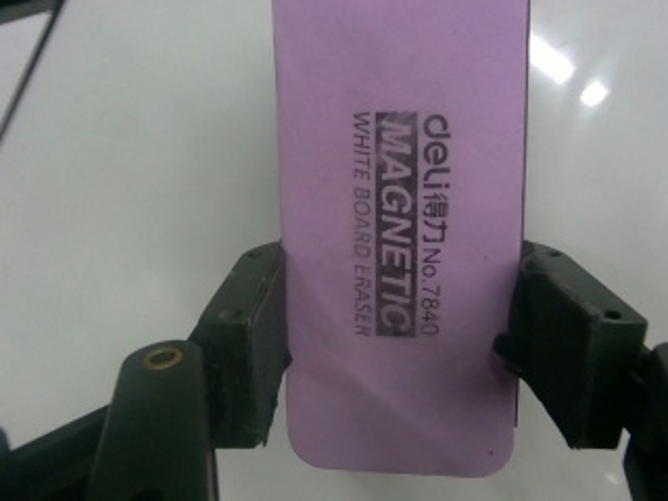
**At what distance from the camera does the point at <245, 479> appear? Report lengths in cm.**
about 23.8 centimetres

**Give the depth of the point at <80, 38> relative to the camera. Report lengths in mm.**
about 321 millimetres

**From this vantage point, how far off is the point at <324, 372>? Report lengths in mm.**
about 100 millimetres

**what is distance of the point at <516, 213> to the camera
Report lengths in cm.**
about 8.9 centimetres

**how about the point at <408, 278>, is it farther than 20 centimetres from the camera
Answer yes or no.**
no

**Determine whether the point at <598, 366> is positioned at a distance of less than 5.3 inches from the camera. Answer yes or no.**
yes

